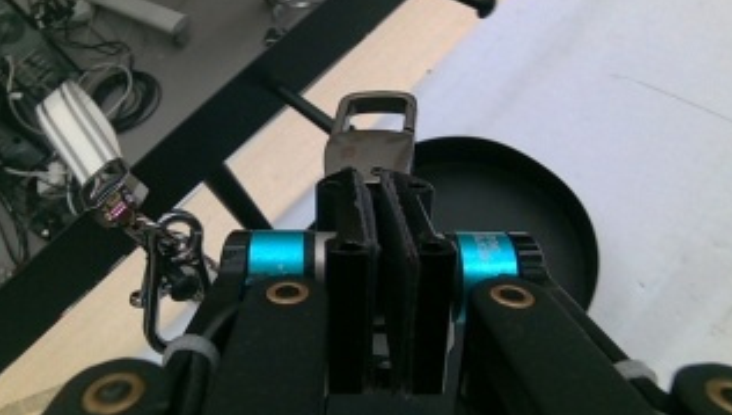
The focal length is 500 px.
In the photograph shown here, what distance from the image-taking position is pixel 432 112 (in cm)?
37.7

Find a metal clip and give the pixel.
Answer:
(369, 137)

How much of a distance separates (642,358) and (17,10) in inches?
59.97

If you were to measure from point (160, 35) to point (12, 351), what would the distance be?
1.529m

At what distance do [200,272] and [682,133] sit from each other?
1.056ft

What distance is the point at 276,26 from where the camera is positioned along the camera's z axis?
4.411 ft

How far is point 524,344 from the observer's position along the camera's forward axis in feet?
0.210

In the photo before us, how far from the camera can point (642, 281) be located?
0.299 metres

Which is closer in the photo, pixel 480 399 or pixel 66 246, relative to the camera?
pixel 480 399

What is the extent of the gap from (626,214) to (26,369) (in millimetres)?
430

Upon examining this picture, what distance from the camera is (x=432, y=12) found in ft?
1.467

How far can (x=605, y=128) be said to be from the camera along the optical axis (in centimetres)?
34.7

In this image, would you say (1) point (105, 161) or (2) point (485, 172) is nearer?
(1) point (105, 161)

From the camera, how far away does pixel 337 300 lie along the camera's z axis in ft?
0.269

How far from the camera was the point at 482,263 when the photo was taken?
85mm

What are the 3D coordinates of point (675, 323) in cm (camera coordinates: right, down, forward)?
(16.5, 6.2, 28.7)

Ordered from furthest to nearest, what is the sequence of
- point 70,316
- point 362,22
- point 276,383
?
point 70,316 > point 362,22 > point 276,383

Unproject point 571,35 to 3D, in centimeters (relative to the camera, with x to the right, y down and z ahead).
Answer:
(15.3, -12.9, 38.6)
